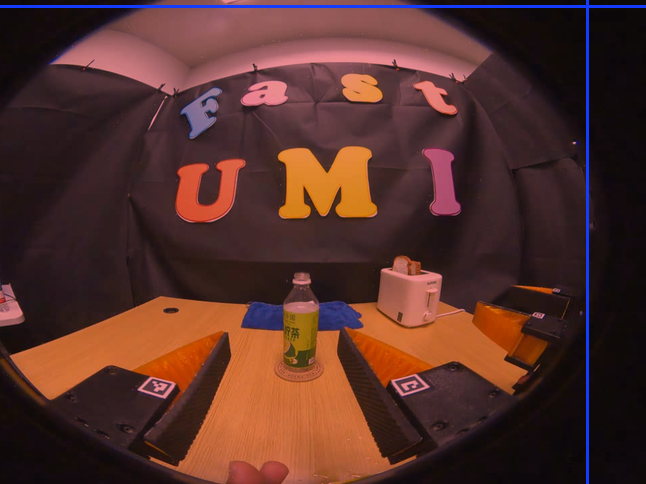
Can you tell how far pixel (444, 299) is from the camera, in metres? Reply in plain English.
Around 0.730m.

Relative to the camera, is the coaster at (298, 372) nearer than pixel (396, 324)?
Yes.

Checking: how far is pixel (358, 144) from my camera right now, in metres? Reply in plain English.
Depth: 0.725m.

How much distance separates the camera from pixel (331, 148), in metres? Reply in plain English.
0.719m.

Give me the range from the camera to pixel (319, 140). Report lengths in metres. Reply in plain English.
It's about 0.721m away.

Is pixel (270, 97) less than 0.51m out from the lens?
No.

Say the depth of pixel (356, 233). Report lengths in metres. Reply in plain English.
I'd estimate 0.704m.

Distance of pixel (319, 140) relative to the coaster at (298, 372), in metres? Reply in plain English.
Somewhere around 0.805m.

